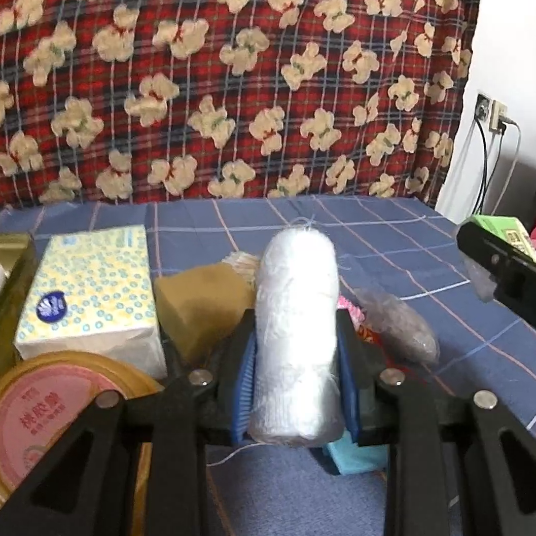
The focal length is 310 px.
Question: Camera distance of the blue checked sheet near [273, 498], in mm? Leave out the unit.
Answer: 117

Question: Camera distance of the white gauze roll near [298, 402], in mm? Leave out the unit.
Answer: 78

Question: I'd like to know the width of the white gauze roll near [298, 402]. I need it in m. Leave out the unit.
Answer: 0.026

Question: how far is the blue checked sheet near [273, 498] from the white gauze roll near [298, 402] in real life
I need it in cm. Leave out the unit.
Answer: 9.4

